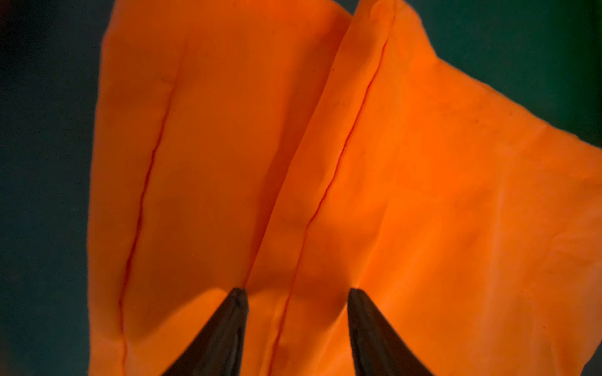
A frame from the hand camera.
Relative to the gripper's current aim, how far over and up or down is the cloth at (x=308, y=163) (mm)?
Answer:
Shift 5mm right and 50mm up.
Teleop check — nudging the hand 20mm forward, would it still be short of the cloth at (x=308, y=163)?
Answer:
yes
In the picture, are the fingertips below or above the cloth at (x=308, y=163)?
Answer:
In the picture, the fingertips are below the cloth at (x=308, y=163).
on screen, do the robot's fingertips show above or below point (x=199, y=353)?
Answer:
The robot's fingertips appear above point (x=199, y=353) in the camera image.
